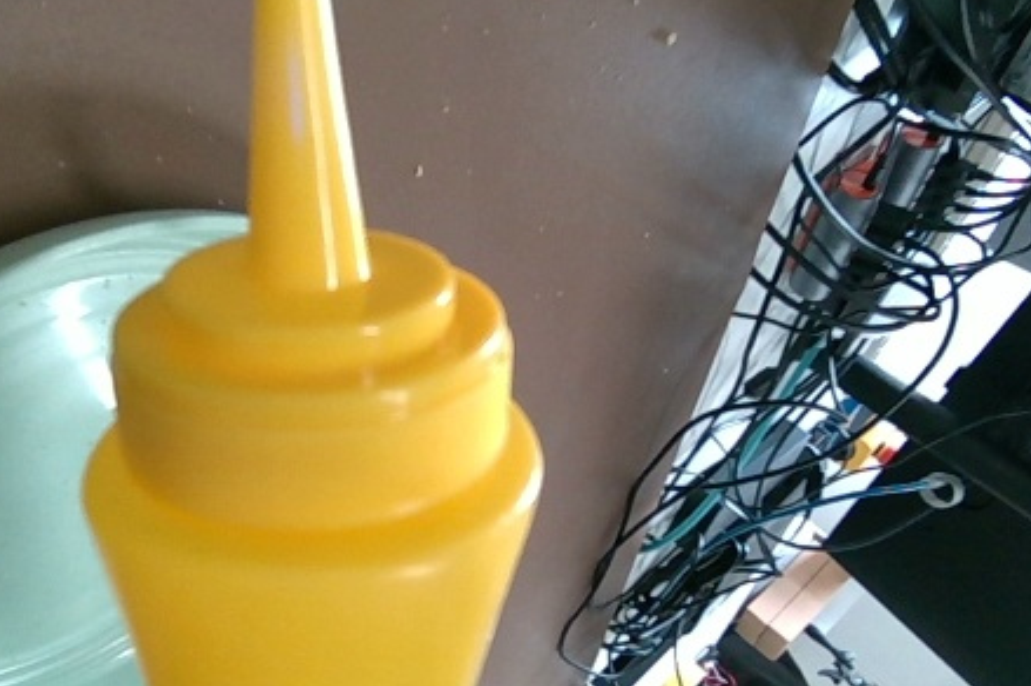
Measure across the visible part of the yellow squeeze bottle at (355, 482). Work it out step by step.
True size ≈ 3.7 cm
Edges: (118, 412), (524, 532)
Size in pixels = √((524 − 118)² + (532 − 412)²) = 423 px
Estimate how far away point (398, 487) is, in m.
0.075
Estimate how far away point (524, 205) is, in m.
0.342
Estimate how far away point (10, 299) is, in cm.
19.7
